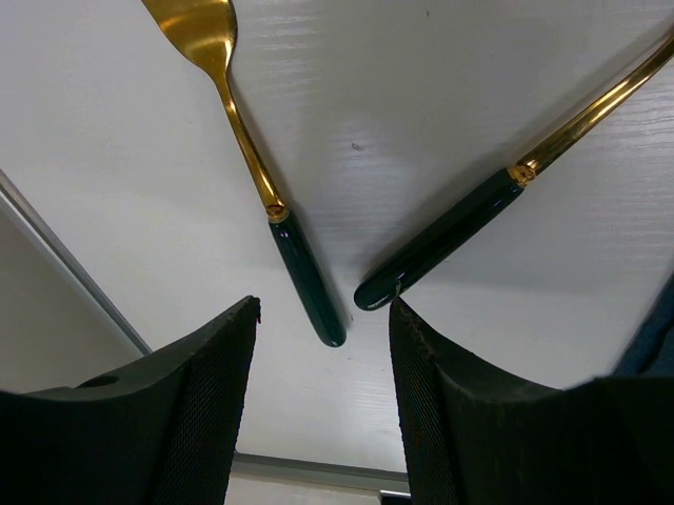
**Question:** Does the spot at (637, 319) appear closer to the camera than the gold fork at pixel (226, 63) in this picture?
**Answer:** No.

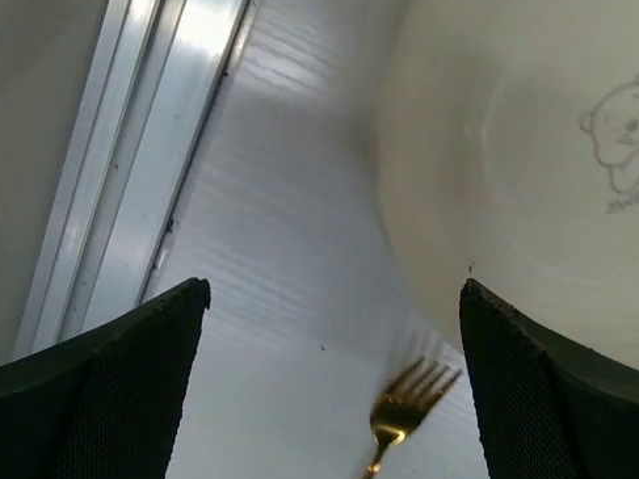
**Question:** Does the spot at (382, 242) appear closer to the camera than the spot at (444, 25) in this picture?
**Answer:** No.

